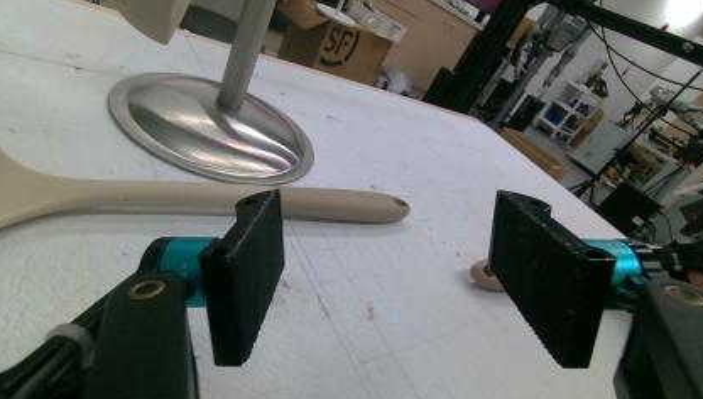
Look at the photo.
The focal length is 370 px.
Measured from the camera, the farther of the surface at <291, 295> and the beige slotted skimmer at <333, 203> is the beige slotted skimmer at <333, 203>.
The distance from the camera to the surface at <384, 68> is 2585 mm.
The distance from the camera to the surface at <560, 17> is 2998 mm.
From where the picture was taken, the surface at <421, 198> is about 341 mm away.
